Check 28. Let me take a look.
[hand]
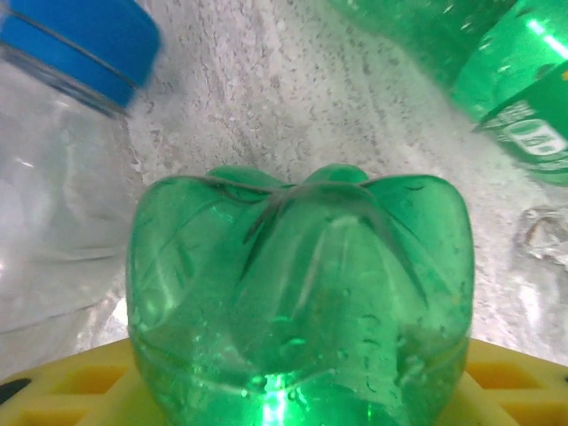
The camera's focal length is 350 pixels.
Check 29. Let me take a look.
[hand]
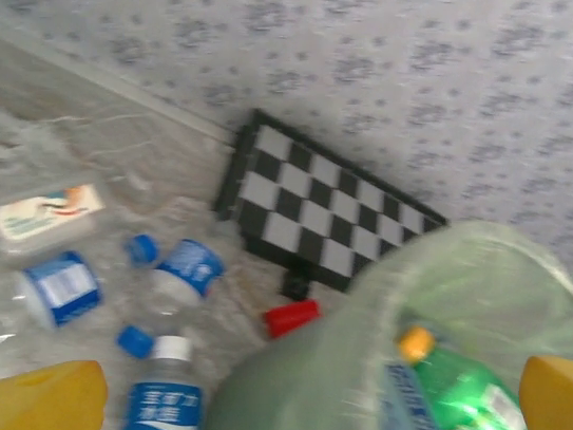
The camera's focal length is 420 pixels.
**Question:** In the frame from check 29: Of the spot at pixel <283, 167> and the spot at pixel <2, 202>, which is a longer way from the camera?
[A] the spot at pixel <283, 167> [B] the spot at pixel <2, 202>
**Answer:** [A]

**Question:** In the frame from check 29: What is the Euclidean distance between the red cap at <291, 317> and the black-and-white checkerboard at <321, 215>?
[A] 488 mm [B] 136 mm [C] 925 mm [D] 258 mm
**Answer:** [B]

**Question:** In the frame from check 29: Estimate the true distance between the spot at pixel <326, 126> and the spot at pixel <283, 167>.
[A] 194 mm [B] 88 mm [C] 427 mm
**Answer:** [B]

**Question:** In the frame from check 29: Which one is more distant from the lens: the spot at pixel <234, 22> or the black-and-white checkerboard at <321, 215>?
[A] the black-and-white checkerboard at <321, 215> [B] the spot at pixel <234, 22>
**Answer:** [A]

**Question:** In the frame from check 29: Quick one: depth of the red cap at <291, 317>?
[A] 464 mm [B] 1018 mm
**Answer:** [A]

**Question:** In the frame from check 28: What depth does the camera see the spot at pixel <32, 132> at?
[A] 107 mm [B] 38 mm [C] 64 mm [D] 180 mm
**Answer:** [A]

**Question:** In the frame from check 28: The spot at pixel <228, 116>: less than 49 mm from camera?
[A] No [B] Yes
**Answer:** [A]

